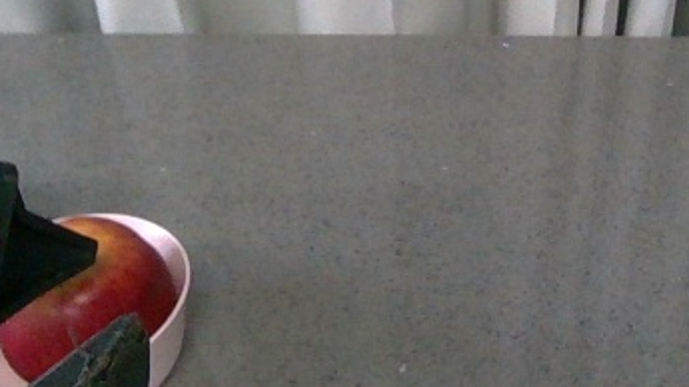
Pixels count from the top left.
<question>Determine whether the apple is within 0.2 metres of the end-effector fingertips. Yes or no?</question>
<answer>No</answer>
